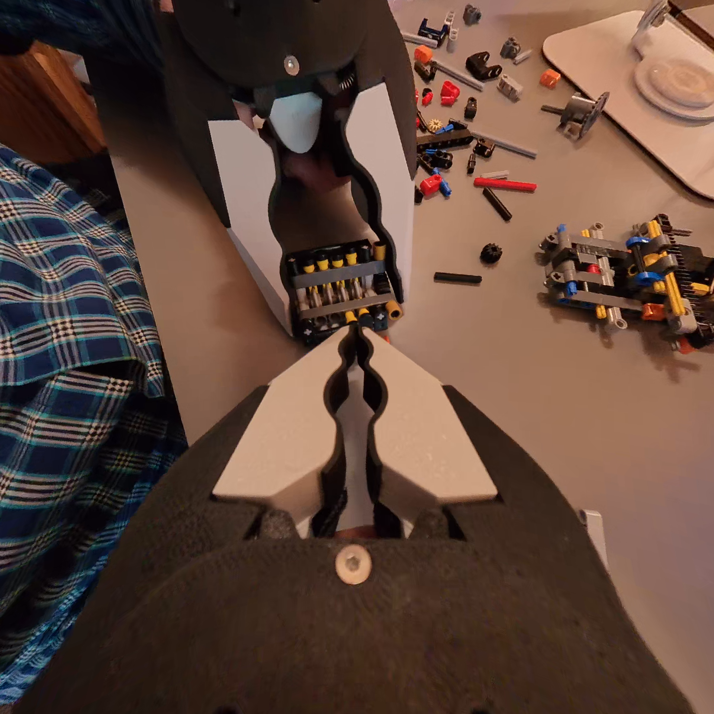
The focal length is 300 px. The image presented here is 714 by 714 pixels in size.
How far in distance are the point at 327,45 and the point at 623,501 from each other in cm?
25.9

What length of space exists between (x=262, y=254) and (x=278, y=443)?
0.346 ft

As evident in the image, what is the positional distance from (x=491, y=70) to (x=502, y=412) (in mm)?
304

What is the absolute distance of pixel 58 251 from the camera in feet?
0.445

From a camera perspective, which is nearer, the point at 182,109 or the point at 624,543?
the point at 182,109

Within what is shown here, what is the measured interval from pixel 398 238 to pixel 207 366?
12.8 centimetres

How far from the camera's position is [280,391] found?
0.303 ft

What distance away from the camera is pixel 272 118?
0.146 meters

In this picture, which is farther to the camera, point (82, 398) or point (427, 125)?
point (427, 125)

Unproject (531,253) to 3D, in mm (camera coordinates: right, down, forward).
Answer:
(124, -73, 213)

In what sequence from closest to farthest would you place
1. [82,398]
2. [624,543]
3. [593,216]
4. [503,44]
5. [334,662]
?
[334,662], [82,398], [624,543], [593,216], [503,44]

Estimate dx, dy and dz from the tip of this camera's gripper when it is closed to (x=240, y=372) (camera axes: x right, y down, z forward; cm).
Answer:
(-6.7, 2.4, 1.9)

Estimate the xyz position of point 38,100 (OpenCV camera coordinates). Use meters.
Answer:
(-0.512, -0.414, 0.482)

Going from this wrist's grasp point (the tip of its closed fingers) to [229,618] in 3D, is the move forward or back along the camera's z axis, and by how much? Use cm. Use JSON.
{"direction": "back", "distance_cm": 10.9}

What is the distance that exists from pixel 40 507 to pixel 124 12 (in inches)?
10.44

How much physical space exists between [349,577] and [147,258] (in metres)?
0.218

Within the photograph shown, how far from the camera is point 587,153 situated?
0.250m

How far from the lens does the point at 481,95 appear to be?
10.45 inches

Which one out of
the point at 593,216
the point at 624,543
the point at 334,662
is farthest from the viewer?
the point at 593,216

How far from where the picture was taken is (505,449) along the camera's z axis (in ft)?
0.244

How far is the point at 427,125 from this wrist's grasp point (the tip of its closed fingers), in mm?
205

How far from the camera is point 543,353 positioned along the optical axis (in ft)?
0.618

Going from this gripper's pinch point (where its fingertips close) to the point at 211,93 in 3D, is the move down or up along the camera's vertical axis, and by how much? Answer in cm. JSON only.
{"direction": "up", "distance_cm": 9.1}

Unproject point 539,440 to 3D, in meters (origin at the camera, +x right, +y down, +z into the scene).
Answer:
(0.104, 0.048, 0.170)

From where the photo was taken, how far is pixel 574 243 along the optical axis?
8.19 inches

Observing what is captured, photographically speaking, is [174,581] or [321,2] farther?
[321,2]

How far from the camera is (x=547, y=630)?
0.140 ft
